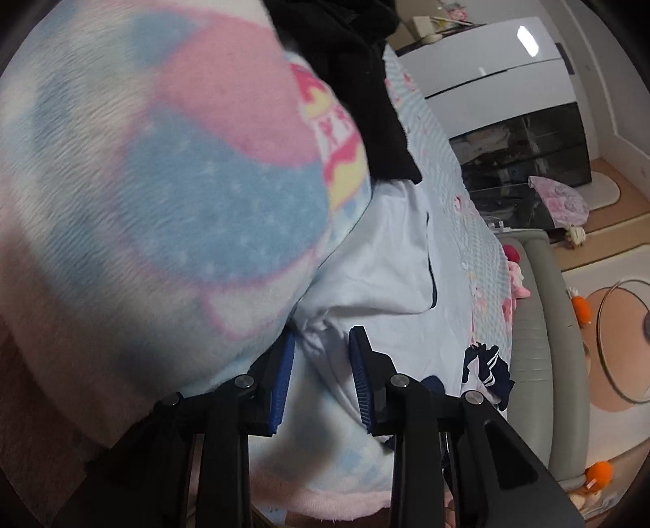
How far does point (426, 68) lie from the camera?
1280 mm

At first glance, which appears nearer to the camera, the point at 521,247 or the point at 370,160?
the point at 370,160

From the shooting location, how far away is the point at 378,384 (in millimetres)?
78

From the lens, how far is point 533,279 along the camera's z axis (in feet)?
3.318

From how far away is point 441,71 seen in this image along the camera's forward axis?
1.246 meters

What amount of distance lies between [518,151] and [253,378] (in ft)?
7.932

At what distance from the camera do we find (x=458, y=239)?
62.3cm

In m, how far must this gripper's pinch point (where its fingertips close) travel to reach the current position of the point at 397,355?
0.054

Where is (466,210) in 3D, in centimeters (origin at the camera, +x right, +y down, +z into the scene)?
(65.9, -26.6, 95.4)

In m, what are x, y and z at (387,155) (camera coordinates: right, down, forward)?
(0.051, -0.086, 0.169)

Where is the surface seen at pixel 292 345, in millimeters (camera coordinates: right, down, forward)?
(-12, 33, 106)

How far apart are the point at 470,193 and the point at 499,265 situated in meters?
1.283

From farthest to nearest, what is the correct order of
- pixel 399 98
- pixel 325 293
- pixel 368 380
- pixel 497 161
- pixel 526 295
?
pixel 497 161 → pixel 526 295 → pixel 399 98 → pixel 325 293 → pixel 368 380

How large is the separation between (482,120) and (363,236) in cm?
212.1

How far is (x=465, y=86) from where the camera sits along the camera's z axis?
4.098 ft

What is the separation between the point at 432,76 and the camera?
1.305 meters

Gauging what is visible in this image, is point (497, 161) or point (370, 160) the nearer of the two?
point (370, 160)

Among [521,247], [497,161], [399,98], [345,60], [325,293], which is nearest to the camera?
[325,293]

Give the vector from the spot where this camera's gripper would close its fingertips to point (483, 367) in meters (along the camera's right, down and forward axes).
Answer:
(0.366, 0.183, 0.305)

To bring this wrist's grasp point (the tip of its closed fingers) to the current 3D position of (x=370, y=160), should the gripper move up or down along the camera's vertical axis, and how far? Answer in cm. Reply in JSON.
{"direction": "up", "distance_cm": 11.5}

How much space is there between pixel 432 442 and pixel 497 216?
8.407ft

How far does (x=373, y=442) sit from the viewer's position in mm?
109

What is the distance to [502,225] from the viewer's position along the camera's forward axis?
1.322 metres

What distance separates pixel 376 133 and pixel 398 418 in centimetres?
18.2

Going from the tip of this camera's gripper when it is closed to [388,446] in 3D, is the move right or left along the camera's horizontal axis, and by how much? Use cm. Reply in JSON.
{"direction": "right", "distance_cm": 4.1}

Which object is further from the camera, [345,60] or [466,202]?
[466,202]
